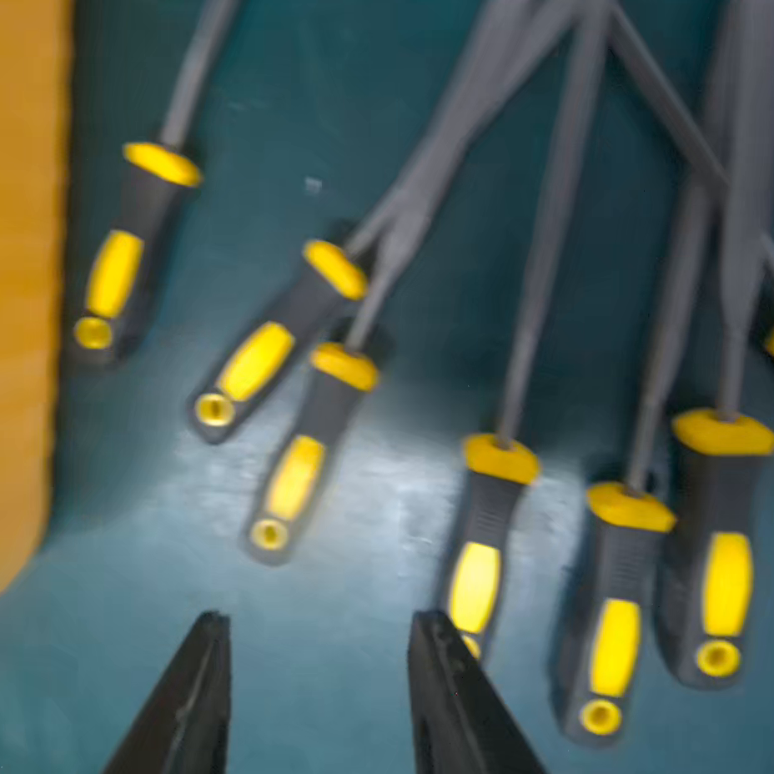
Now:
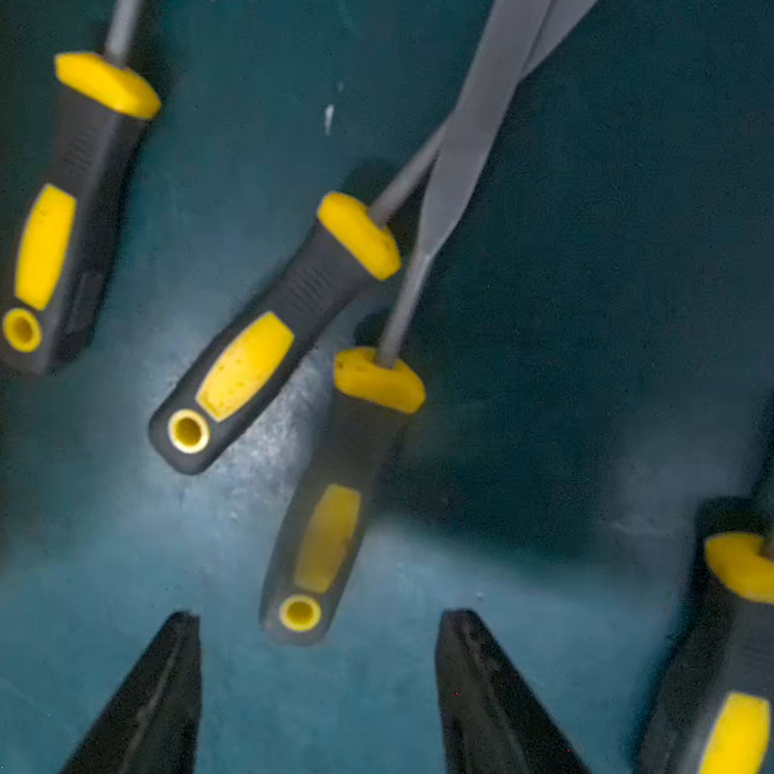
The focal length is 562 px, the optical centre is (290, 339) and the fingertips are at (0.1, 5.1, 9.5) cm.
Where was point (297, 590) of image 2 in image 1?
[268, 516]
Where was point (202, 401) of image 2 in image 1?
[224, 387]
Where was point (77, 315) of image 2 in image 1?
[136, 322]
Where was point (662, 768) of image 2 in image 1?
[568, 672]
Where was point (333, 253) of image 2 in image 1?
[316, 281]
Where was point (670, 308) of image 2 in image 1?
[549, 317]
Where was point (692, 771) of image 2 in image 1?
[587, 667]
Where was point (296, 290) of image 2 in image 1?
[292, 306]
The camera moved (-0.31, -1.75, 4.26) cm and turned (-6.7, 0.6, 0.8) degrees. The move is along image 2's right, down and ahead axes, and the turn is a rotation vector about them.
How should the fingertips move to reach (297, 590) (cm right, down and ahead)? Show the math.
Match in image 1: (268, 516)
Lens distortion: small
Corrected for the turn = (268, 516) rotated by (6.7, -0.6, -0.8) degrees = (265, 446)
Disparity in y = 446 - 590 = -144 px
Pixels from centre = 446 - 339 = 107 px
Depth = (focal length * move down - pixels from centre * move ahead) / disparity = (562 * (-1.75) - 107 * 4.26) / (-144) = (-983.5 - 455.82) / (-144) = -1439.32 / (-144) = 10.0 cm
Right of the camera ≈ 0.1 cm
Down from the camera ≈ 4.2 cm
From the fingertips = (right, down, depth) - fingertips = (0.1, 4.2, 10.0) - (0.1, 5.1, 9.5) = (0.0, -0.9, 0.5) cm
Is that point where the fingertips would close? maybe
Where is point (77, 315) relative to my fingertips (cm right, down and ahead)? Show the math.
Match in image 1: (136, 322)
Lens distortion: small
Corrected for the turn = (136, 322) rotated by (6.7, -0.6, -0.8) degrees = (127, 258)
Disparity in y = 258 - 315 = -57 px
Pixels from centre = 258 - 339 = -81 px
Depth = (focal length * move down - pixels from centre * move ahead) / disparity = (562 * (-1.75) - (-81) * 4.26) / (-57) = (-983.5 - (-345.06)) / (-57) = -638.44 / (-57) = 11.2 cm
Right of the camera = (x - centre x) * depth / focal length = (77 - 290) * 11.2 / 562 = -4.2 cm
Down from the camera = (y - centre y) * depth / focal length = (315 - 339) * 11.2 / 562 = -0.5 cm
From the fingertips = (right, down, depth) - fingertips = (-4.2, -0.5, 11.2) - (0.1, 5.1, 9.5) = (-4.3, -5.6, 1.7) cm
Is that point where the fingertips would close? no
